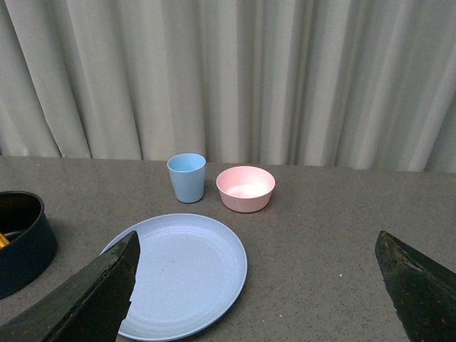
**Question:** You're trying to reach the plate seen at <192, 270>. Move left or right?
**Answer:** Confirmed: left.

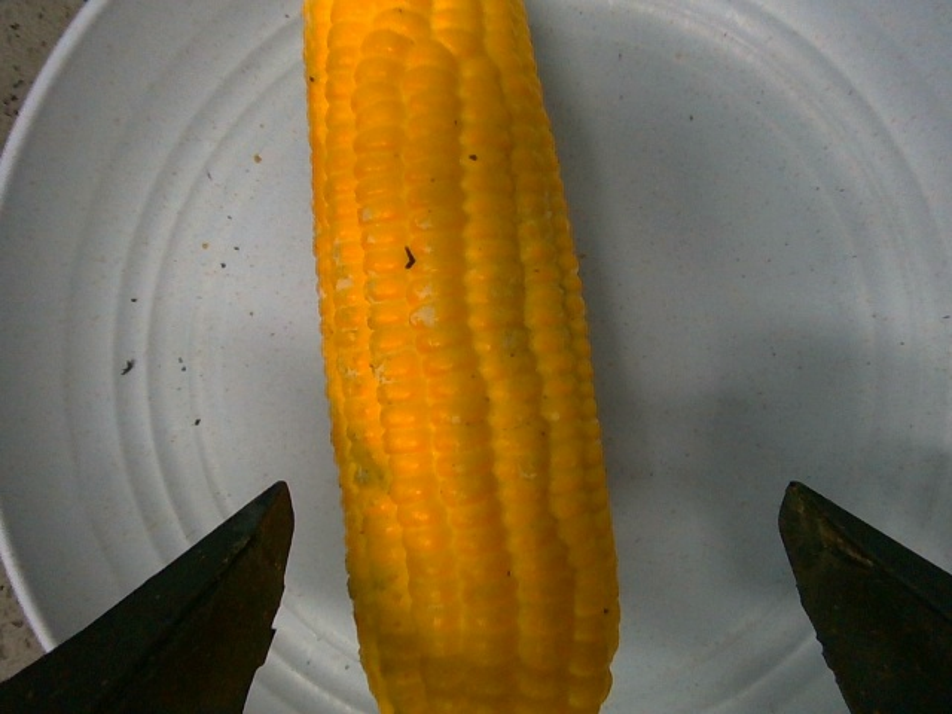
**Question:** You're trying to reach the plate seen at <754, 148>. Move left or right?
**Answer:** Confirmed: right.

